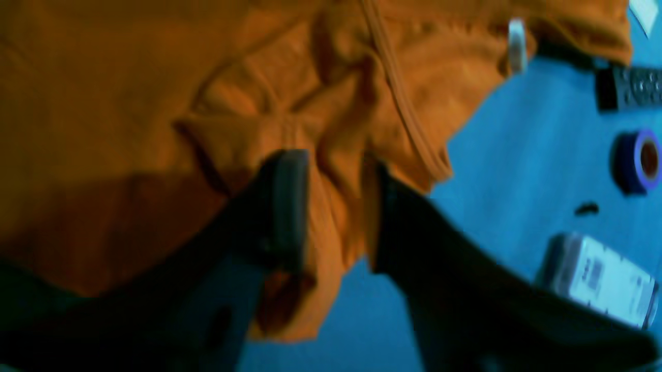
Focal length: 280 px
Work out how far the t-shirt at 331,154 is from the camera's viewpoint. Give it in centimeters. 17.3 cm
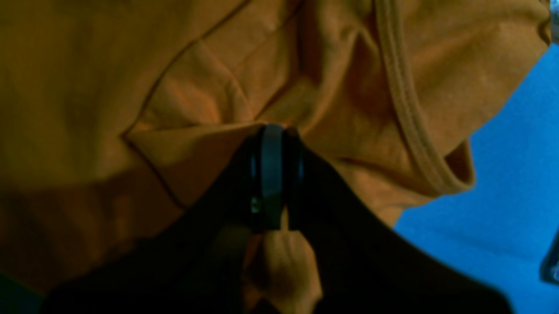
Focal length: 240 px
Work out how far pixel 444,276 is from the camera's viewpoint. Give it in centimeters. 4.8 cm
